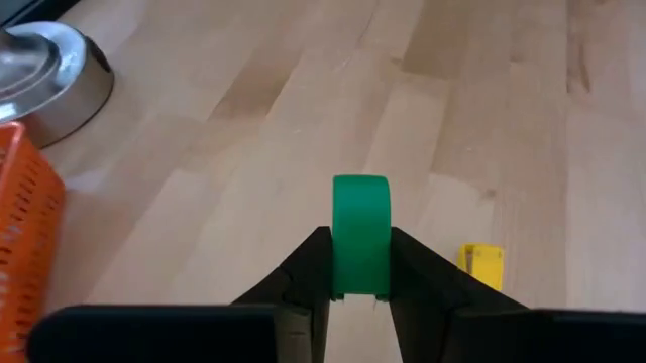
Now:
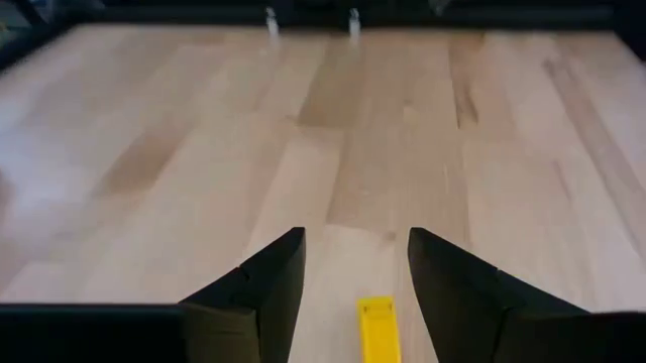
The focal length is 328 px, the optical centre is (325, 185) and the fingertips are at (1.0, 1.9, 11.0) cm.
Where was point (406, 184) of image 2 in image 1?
[508, 144]
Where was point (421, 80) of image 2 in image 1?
[532, 33]
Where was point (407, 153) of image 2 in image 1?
[511, 114]
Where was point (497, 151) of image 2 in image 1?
[606, 124]
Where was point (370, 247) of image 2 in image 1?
[471, 200]
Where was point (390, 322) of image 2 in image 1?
[498, 266]
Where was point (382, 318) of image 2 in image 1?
[491, 262]
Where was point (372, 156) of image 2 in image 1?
[476, 112]
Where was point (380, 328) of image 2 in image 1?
[487, 269]
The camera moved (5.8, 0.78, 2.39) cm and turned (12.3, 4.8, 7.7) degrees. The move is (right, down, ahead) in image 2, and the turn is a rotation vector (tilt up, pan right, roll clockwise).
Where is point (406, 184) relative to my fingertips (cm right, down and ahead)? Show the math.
In image 1: (508, 144)
Lens distortion: small
Corrected for the turn = (508, 144) rotated by (-12.3, -4.8, -7.7) degrees = (470, 194)
Parallax in x = 470 - 406 = 64 px
Pixels from centre = 470 - 325 = 145 px
Depth = (focal length * move right - pixels from centre * move ahead) / parallax = (328 * 5.8 - 145 * 2.39) / 64 = (1902.4 - 346.55) / 64 = 1555.85 / 64 = 24.3 cm
Right of the camera = (x - centre x) * depth / focal length = (406 - 325) * 24.3 / 328 = 6.0 cm
Down from the camera = (y - centre y) * depth / focal length = (184 - 185) * 24.3 / 328 = -0.1 cm
Offset = (right, down, depth) - fingertips = (6.0, -0.1, 24.3) - (1.0, 1.9, 11.0) = (5.0, -2.0, 13.3) cm
Would the fingertips close on that exact spot? no
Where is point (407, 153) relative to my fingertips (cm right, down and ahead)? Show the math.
In image 1: (511, 114)
Lens distortion: small
Corrected for the turn = (511, 114) rotated by (-12.3, -4.8, -7.7) degrees = (466, 166)
Parallax in x = 466 - 407 = 59 px
Pixels from centre = 466 - 325 = 141 px
Depth = (focal length * move right - pixels from centre * move ahead) / parallax = (328 * 5.8 - 141 * 2.39) / 59 = (1902.4 - 336.99) / 59 = 1565.41 / 59 = 26.5 cm
Right of the camera = (x - centre x) * depth / focal length = (407 - 325) * 26.5 / 328 = 6.6 cm
Down from the camera = (y - centre y) * depth / focal length = (153 - 185) * 26.5 / 328 = -2.6 cm
Offset = (right, down, depth) - fingertips = (6.6, -2.6, 26.5) - (1.0, 1.9, 11.0) = (5.6, -4.5, 15.5) cm
Would the fingertips close on that exact spot? no
